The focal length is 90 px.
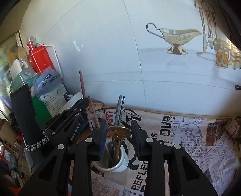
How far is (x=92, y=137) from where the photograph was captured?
0.264 ft

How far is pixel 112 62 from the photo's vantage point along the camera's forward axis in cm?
25.9

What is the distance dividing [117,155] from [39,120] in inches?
15.45

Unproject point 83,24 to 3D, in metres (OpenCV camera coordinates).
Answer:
(-0.100, -0.222, 0.193)

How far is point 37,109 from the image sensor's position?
1.020 feet

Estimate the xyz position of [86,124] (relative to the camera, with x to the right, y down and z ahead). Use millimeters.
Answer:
(-128, 103, 360)

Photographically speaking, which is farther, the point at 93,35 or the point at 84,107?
the point at 93,35

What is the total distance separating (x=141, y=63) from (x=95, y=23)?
17.2 cm

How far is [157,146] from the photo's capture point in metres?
0.067

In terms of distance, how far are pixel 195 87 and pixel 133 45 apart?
20.6 cm

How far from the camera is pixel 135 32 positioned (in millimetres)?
175

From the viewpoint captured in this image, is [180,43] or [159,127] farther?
[159,127]

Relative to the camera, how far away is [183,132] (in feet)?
0.852

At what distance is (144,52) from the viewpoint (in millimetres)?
203

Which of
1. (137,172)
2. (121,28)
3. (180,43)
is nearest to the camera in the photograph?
(180,43)

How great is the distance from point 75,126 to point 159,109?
28.4 cm

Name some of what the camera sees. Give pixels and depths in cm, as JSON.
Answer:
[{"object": "white cup", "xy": [116, 163], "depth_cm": 18.9}, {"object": "brass spoon", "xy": [120, 132], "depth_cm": 12.0}]

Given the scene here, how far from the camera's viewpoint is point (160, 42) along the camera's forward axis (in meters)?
0.168
